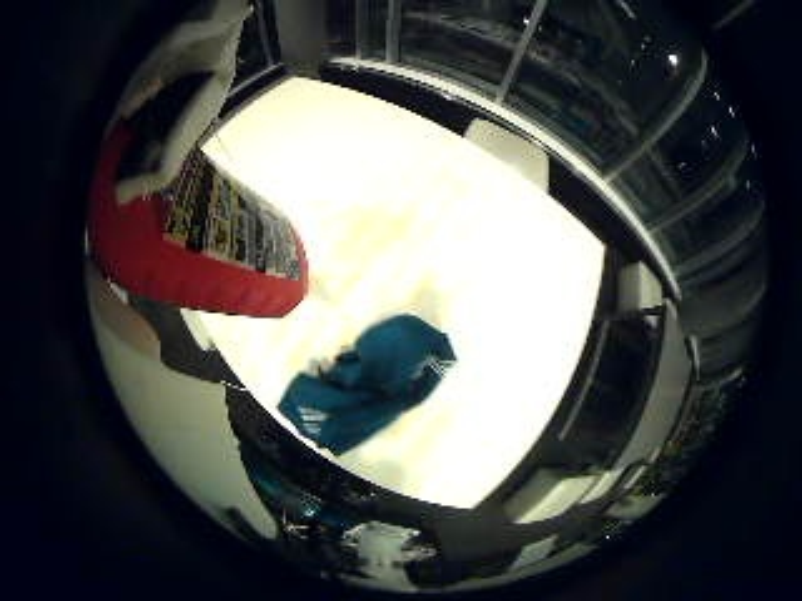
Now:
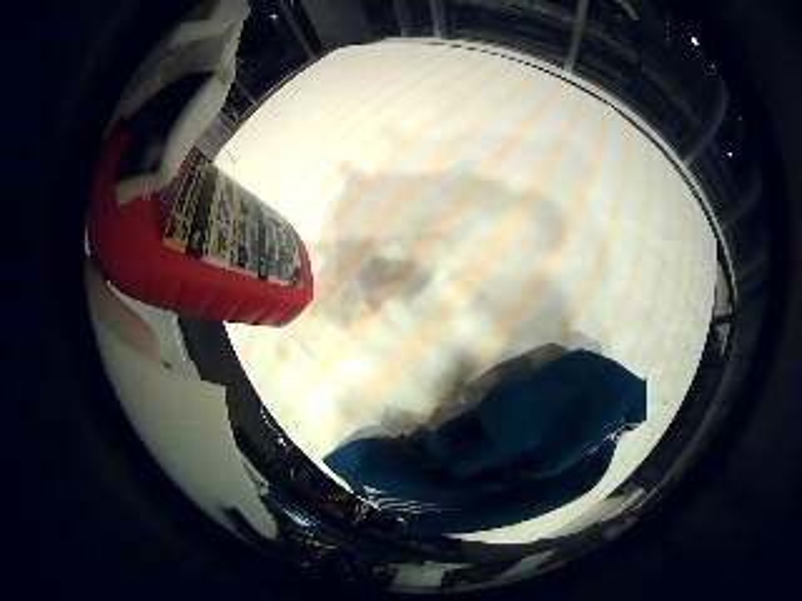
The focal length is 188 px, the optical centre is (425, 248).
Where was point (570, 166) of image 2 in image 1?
[430, 208]
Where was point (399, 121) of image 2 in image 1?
[325, 174]
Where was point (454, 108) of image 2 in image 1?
[362, 166]
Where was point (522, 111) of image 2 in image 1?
[409, 167]
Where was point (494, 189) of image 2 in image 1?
[374, 226]
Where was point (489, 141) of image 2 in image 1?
[378, 193]
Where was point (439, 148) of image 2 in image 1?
[346, 199]
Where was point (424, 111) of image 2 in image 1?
[342, 167]
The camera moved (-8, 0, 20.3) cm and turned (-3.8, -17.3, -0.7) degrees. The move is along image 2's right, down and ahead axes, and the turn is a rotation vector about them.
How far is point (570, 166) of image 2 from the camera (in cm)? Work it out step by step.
Same point in image 1: (430, 208)
Lens distortion: too large to triangulate
Depth by eye ≈ 24.2 cm
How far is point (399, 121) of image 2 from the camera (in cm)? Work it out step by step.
Same point in image 1: (325, 174)
Lens distortion: too large to triangulate
Depth by eye ≈ 31.7 cm
